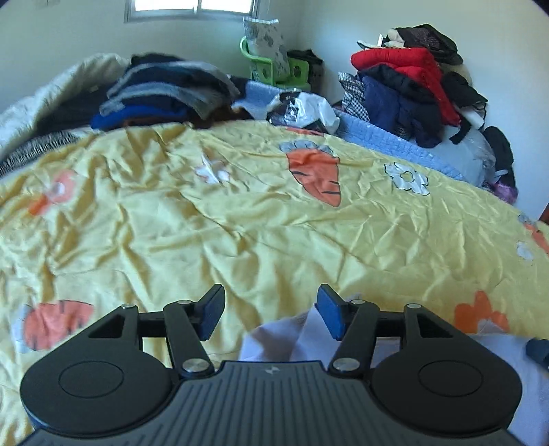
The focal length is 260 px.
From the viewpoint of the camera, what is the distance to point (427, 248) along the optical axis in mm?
279

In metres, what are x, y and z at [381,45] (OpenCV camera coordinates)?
(0.807, -1.342, 1.412)

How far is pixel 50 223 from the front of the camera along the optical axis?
0.218 metres

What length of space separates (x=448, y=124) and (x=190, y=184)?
1.477 meters

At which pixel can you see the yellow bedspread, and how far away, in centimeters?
(240, 223), 26.6 centimeters

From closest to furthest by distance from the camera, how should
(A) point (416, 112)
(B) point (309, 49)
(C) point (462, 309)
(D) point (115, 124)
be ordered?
1. (C) point (462, 309)
2. (D) point (115, 124)
3. (A) point (416, 112)
4. (B) point (309, 49)

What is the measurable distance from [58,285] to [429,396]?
27.4 cm

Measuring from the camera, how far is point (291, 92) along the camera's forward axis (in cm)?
59.3

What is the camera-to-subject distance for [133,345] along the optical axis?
0.063m

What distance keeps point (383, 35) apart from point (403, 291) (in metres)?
2.038

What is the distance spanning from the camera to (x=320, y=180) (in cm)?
36.2

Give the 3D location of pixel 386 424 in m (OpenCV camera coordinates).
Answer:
(0.024, 0.041, 0.038)

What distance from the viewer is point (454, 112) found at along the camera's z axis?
1076mm

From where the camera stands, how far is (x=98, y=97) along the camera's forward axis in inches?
20.37

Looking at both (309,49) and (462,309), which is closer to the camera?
(462,309)

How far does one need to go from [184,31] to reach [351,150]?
1.785 m

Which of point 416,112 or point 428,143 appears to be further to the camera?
point 428,143

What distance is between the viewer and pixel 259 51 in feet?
5.016
